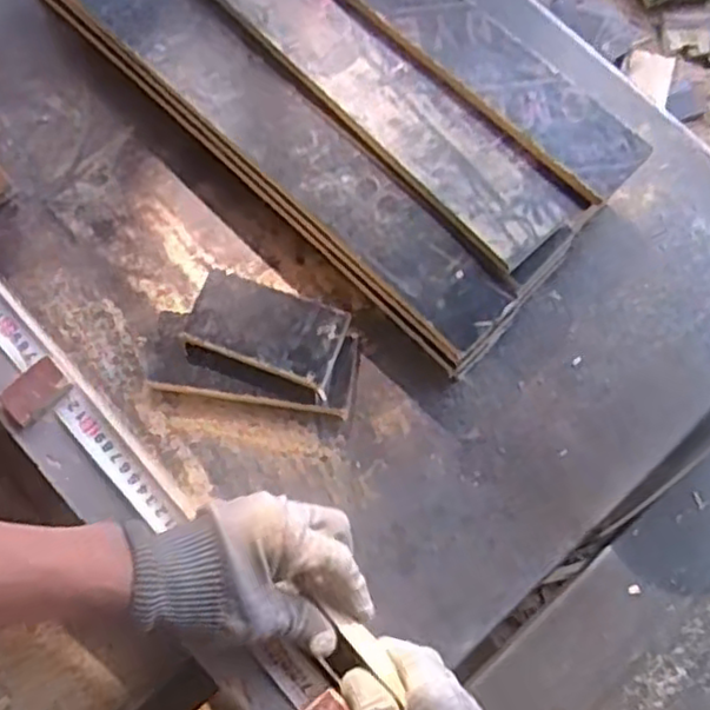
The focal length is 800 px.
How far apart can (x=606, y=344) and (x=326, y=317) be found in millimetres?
219

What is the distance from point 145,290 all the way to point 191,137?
0.430 feet

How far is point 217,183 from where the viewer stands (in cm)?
66.4

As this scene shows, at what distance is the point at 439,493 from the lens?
59.4 centimetres

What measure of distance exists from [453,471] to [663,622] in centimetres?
18.2

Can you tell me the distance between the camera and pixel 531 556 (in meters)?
0.58

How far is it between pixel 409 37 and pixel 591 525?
405 mm

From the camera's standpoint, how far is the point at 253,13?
649 millimetres

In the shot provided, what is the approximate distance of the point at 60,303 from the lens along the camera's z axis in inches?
25.58

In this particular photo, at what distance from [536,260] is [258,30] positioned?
0.29 meters

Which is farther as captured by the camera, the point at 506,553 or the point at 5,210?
the point at 5,210

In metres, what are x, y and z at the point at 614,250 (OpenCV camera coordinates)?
(0.207, -0.083, 0.649)

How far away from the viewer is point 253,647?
1.685ft

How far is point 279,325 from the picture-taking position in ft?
2.00

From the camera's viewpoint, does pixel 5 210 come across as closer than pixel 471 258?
No

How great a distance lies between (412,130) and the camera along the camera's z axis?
0.61 metres

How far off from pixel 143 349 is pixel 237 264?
0.10m

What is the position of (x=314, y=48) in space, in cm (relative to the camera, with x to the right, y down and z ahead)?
(-3.2, -24.2, 64.3)

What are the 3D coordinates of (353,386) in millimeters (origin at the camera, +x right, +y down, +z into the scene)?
(-1, 25, 615)

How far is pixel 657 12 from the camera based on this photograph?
0.80 m
